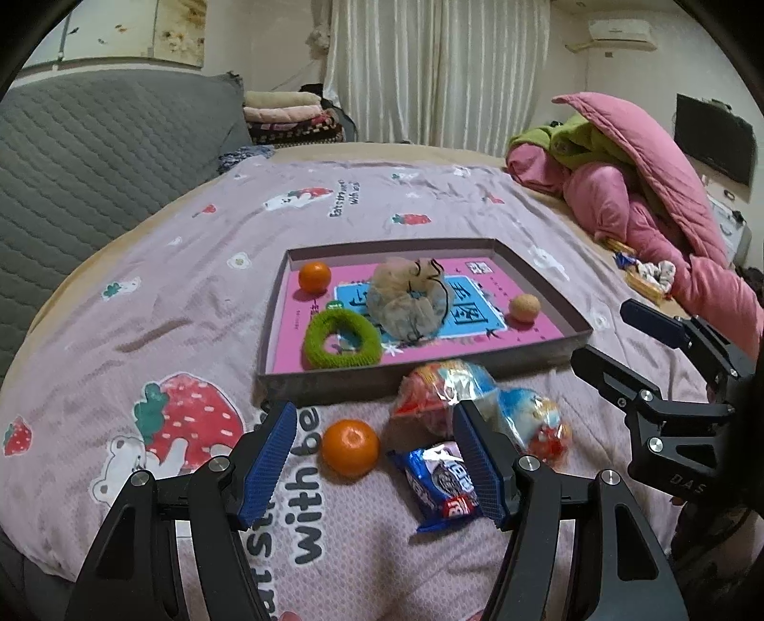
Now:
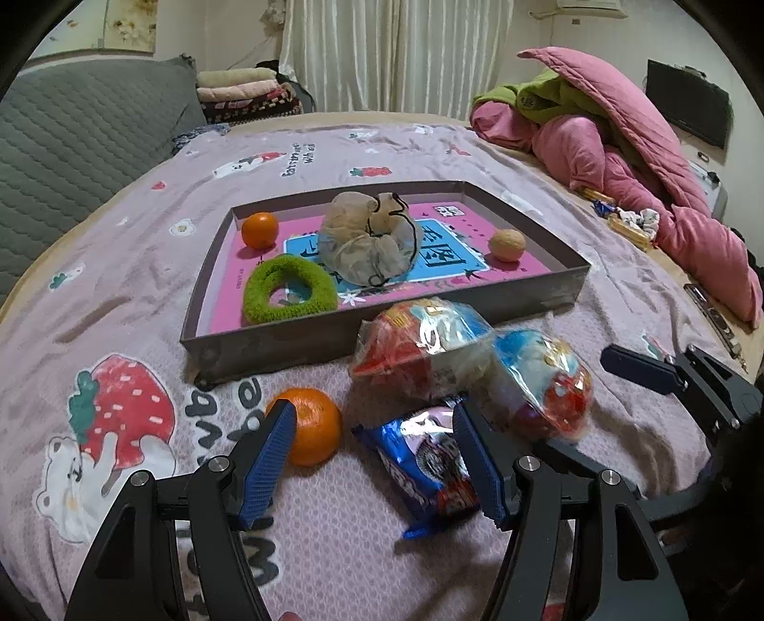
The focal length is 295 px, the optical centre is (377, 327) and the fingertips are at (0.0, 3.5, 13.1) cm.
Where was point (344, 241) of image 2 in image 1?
[389, 300]
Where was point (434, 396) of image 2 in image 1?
[449, 434]
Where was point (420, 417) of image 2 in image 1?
[438, 448]
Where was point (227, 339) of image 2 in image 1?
[291, 376]
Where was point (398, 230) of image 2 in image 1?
[434, 292]
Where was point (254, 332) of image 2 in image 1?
[315, 374]
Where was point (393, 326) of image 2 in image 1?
[425, 382]
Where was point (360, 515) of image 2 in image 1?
[386, 515]
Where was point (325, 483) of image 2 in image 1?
[362, 490]
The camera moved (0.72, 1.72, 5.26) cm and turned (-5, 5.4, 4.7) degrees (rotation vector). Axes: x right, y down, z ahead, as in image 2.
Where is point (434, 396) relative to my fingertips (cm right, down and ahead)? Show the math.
Same point in image 1: (449, 434)
Lens distortion: small
Corrected for the turn = (449, 434) rotated by (5, -5.4, -4.7) degrees = (426, 399)
Shift in x = 426 − 434 = -8 px, too small to triangulate
Estimated depth ≈ 13.9 cm
Right of the camera = (x − centre x) × depth ÷ focal length = (434 − 377) × 13.9 ÷ 295 = 2.7 cm
Down from the camera = (y − centre y) × depth ÷ focal length = (396 − 327) × 13.9 ÷ 295 = 3.3 cm
Offset = (right, down, depth) − fingertips = (2.7, 3.3, 13.9) − (0.0, 3.5, 13.1) = (2.7, -0.2, 0.8) cm
Is that point where the fingertips would close? maybe
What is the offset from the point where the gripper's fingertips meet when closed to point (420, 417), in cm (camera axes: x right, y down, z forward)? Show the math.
Same point in image 1: (438, 448)
Lens distortion: small
Corrected for the turn = (438, 448) rotated by (5, -5.4, -4.7) degrees = (416, 413)
Shift in x = 416 − 420 = -4 px, too small to triangulate
Estimated depth ≈ 13.6 cm
Right of the camera ≈ 2.1 cm
Down from the camera ≈ 4.3 cm
Offset = (right, down, depth) − fingertips = (2.1, 4.3, 13.6) − (0.0, 3.5, 13.1) = (2.1, 0.8, 0.5) cm
Is that point where the fingertips would close? maybe
